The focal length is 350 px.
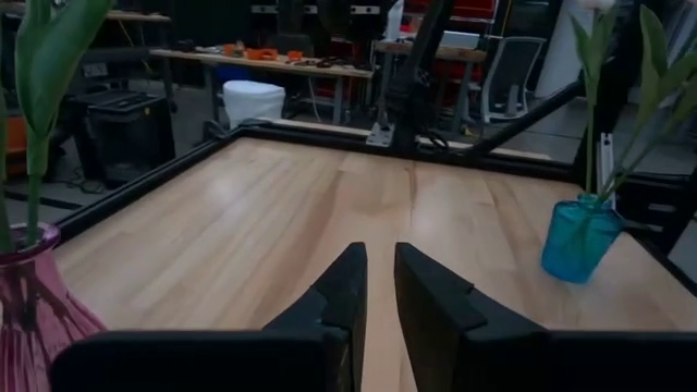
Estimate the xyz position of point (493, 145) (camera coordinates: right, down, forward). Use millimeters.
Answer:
(300, -113, 736)

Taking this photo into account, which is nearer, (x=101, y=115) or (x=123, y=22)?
(x=101, y=115)

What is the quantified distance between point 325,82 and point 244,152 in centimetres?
297.2

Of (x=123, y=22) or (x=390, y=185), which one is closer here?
(x=390, y=185)

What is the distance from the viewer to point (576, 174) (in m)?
0.720

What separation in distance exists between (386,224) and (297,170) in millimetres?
232

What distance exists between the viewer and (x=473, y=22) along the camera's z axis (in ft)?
13.167

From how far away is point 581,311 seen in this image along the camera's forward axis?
0.374 meters

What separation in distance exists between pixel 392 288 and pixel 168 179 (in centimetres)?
41.6

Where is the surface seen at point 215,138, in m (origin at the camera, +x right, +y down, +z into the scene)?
(-0.279, -0.124, 0.724)

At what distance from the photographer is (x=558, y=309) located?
1.229ft

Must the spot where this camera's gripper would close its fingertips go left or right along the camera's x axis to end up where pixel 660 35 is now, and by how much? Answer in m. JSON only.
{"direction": "right", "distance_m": 0.232}

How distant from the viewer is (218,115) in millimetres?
3539

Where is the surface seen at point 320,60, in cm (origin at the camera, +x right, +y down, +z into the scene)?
(-26.0, -120.3, 304.8)

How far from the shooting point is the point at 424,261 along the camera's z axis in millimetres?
90

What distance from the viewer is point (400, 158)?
768mm

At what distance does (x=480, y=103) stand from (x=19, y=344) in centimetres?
328.5

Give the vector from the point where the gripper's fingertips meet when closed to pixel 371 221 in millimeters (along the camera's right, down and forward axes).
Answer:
(21, 13, 403)

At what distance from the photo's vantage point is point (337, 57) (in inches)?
128.82

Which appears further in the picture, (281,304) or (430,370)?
(281,304)

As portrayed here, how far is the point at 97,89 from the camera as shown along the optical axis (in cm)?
321.2

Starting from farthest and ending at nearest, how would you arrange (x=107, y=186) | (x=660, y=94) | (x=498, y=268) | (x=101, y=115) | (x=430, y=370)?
1. (x=107, y=186)
2. (x=101, y=115)
3. (x=498, y=268)
4. (x=660, y=94)
5. (x=430, y=370)

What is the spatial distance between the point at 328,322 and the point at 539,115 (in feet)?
2.457

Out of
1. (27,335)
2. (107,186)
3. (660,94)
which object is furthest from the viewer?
(107,186)

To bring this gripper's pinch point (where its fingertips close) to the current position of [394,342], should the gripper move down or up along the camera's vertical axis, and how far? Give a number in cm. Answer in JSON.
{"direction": "down", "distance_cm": 11.1}

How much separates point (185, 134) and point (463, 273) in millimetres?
3547

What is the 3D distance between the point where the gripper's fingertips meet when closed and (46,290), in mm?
191
